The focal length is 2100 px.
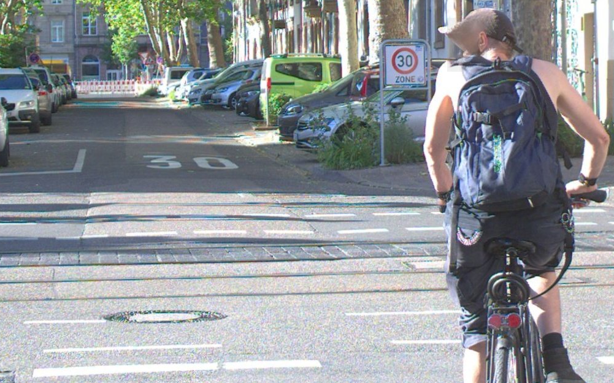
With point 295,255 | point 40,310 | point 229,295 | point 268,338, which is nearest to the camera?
point 268,338

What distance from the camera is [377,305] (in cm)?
1422

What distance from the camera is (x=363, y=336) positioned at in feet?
40.7

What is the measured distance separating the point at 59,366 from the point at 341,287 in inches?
175

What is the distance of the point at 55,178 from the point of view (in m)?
30.9

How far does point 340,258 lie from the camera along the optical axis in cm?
1848

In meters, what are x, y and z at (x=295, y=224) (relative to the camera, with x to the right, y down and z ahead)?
(-0.12, 0.34, 22.04)

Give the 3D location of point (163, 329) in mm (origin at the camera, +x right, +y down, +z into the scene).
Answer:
(-874, 837, 12842)

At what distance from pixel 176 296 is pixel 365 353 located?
368 centimetres

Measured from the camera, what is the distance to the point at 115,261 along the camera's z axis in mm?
18219

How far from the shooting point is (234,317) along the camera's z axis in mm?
13515

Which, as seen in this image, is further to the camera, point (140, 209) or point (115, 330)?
point (140, 209)

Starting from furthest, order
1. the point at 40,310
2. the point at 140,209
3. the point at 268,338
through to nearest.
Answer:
the point at 140,209
the point at 40,310
the point at 268,338

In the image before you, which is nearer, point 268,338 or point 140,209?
point 268,338

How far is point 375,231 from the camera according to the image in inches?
834

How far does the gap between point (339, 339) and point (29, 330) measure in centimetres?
192

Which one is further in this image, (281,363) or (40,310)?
(40,310)

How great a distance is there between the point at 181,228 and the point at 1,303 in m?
6.88

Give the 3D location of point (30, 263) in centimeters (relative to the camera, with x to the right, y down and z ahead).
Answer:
(-237, 61, 1814)

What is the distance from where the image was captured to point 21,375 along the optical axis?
1098 centimetres

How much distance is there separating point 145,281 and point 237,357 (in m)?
4.81

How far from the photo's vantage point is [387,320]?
13106 millimetres

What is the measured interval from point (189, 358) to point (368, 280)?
15.3 feet
